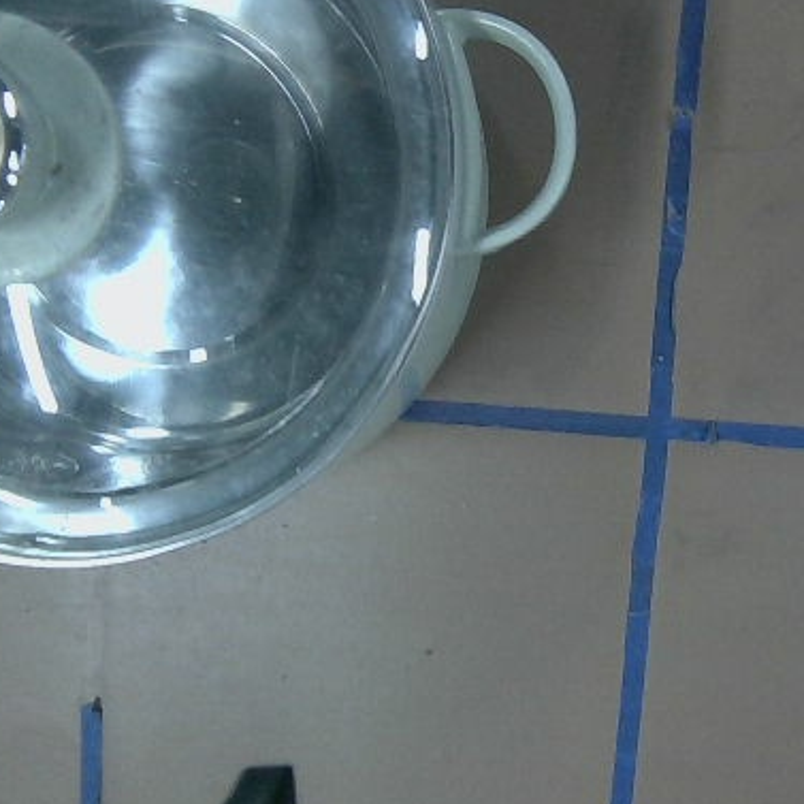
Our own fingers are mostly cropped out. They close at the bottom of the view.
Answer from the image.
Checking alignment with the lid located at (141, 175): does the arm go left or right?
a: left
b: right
a

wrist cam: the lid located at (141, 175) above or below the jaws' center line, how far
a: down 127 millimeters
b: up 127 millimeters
b

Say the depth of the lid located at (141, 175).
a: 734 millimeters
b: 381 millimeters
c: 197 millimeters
b

